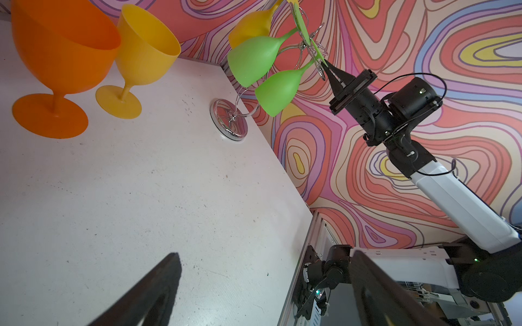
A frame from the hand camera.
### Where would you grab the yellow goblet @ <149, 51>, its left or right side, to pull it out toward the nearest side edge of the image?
Left.

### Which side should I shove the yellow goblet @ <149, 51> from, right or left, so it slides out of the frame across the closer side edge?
Right.

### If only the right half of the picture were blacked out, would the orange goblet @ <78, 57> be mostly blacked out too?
No.

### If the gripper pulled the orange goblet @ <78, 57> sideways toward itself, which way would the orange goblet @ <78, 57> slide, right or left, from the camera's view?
Right.

